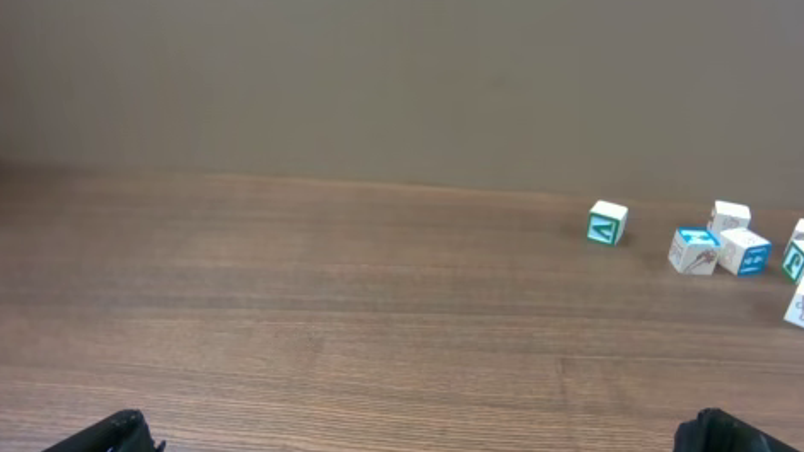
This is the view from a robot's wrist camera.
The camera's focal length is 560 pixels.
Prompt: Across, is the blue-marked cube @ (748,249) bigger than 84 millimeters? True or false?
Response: False

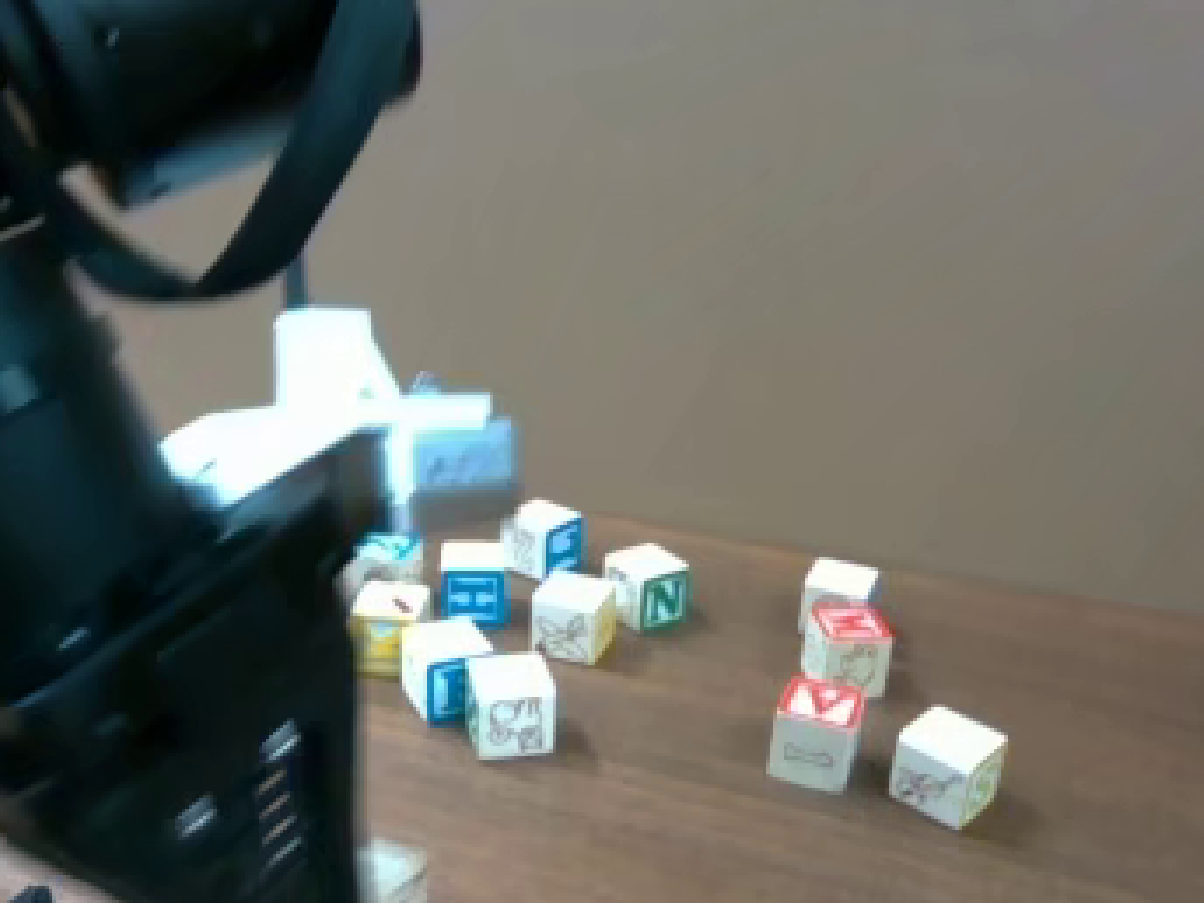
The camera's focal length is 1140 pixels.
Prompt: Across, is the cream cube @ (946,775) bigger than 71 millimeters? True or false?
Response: False

